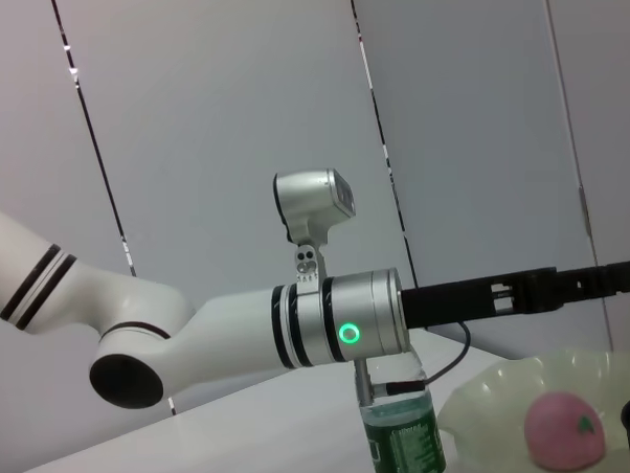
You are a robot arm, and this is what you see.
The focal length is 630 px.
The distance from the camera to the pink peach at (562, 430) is 51.2cm.
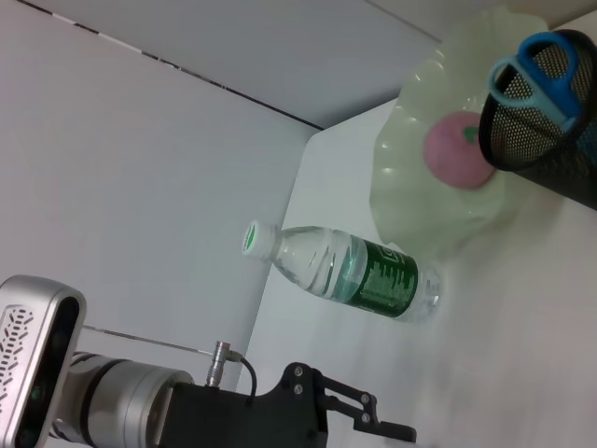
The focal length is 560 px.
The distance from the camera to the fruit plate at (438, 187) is 52.8cm.
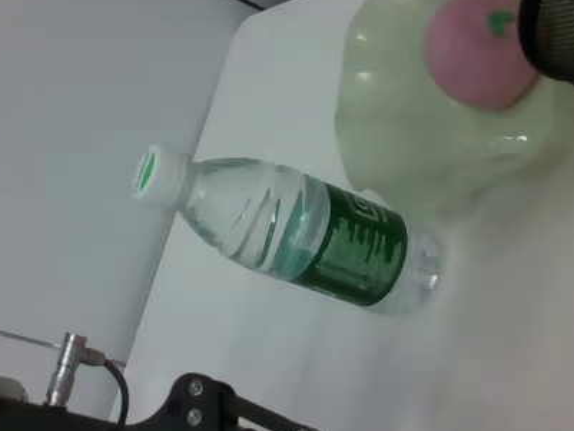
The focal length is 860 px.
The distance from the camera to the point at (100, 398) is 86.8cm.
